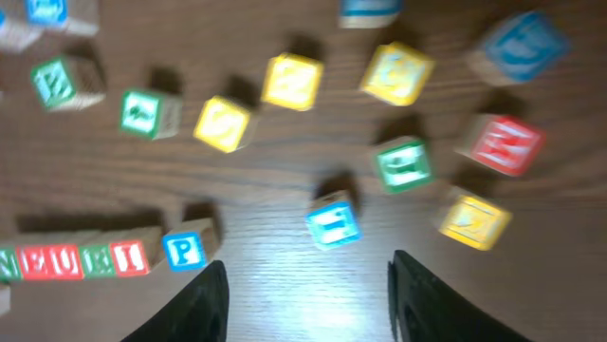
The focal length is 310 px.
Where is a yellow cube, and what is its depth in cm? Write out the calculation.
Position in the image: (399, 70)
Opposite edges: (385, 100), (410, 48)
Size in the image = √((410 - 385)² + (100 - 48)²) = 58 px
Real size ≈ 3.4 cm
Distance from the camera = focal length × real size / size in the image = 310 × 3.4 / 58 = 18.2 cm
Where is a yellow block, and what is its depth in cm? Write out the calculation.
Position in the image: (475, 222)
Opposite edges: (465, 243), (485, 202)
Size in the image = √((485 - 465)² + (243 - 202)²) = 46 px
Real size ≈ 3.1 cm
Distance from the camera = focal length × real size / size in the image = 310 × 3.1 / 46 = 20.9 cm
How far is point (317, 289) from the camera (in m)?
0.264
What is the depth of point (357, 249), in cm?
25.2
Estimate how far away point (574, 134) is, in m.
0.213
